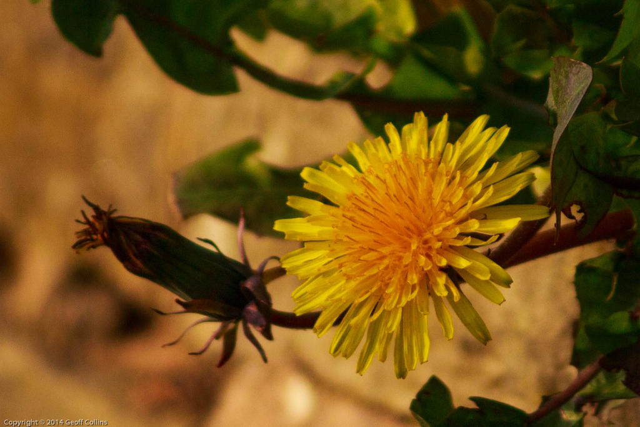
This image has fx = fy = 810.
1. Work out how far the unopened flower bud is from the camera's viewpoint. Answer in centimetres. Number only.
11.2
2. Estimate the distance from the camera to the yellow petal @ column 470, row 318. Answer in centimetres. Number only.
10.4
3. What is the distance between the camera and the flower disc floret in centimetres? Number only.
10.5
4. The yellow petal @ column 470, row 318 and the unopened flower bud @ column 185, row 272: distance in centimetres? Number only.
3.9
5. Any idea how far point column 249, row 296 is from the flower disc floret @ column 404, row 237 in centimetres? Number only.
2.4
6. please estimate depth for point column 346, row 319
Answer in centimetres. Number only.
10.8
